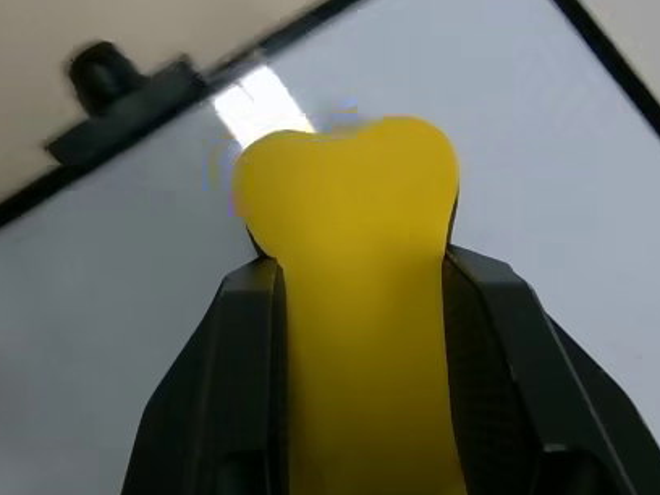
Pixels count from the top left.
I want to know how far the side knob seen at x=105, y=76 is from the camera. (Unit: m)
0.116
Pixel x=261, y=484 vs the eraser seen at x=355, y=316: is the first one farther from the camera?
no
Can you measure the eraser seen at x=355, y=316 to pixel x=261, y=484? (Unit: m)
0.035
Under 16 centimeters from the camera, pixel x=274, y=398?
yes
